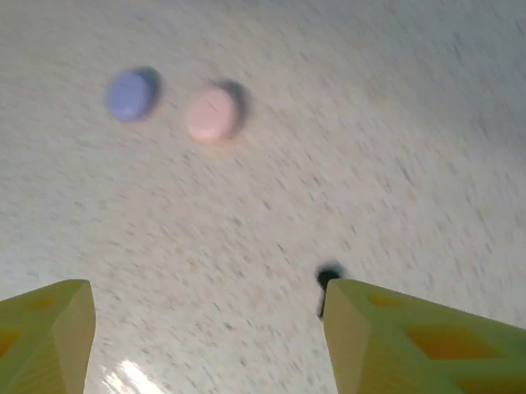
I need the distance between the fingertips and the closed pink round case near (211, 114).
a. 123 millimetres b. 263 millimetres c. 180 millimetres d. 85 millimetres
b. 263 millimetres
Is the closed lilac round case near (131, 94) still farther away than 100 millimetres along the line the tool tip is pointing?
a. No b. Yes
b. Yes
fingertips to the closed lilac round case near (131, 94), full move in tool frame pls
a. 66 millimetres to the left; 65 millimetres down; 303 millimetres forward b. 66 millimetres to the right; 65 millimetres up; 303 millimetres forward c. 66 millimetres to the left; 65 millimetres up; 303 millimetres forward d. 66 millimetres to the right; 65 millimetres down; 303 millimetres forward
a. 66 millimetres to the left; 65 millimetres down; 303 millimetres forward
